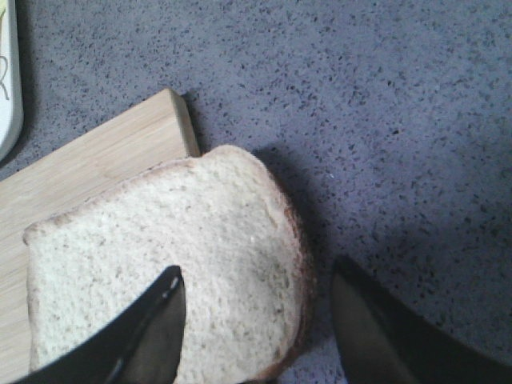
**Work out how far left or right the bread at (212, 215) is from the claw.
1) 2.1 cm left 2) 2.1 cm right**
1

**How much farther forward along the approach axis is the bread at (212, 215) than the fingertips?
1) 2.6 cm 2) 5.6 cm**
2

